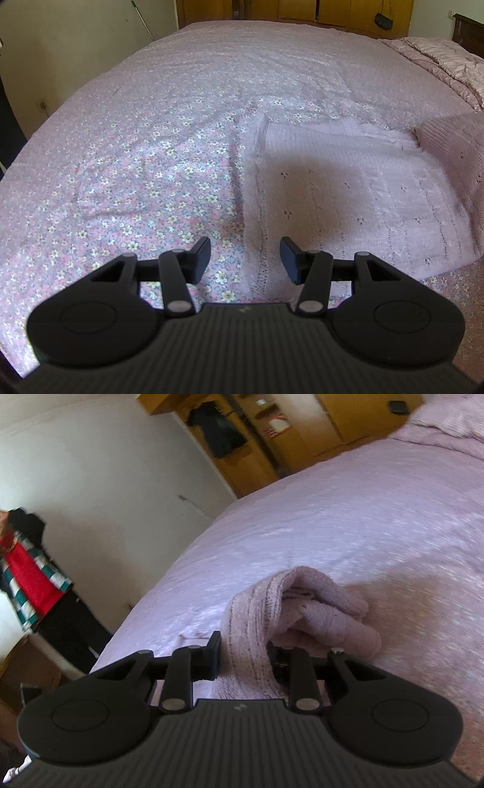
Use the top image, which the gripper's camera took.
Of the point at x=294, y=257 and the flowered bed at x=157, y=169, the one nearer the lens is the point at x=294, y=257.
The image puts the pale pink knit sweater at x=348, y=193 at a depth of 239 mm.
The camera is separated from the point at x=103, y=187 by 250 mm.
